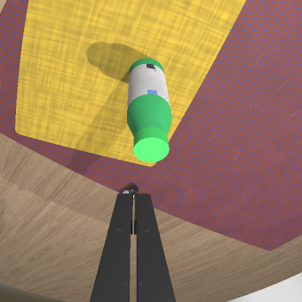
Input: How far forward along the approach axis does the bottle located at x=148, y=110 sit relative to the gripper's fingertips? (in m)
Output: 0.119 metres
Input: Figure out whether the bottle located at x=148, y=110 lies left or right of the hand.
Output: right
